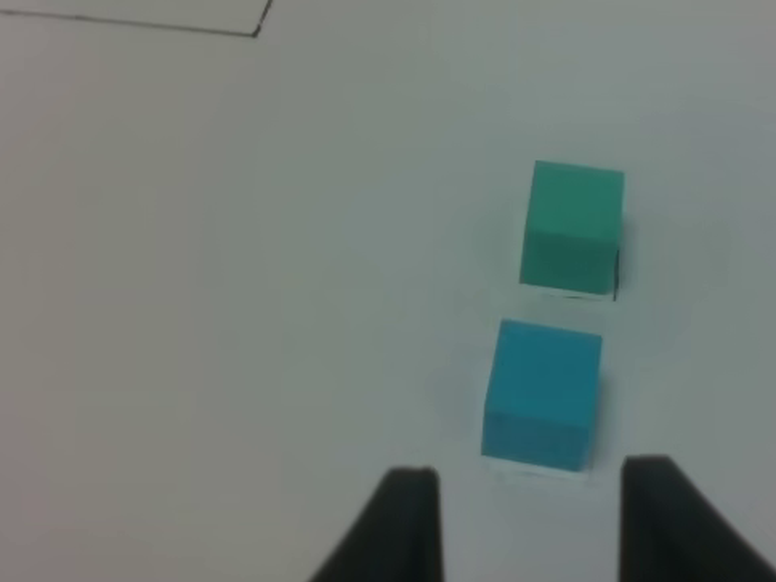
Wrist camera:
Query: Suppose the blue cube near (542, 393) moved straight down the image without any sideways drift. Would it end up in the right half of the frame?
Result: yes
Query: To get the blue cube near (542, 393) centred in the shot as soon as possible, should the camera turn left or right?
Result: right
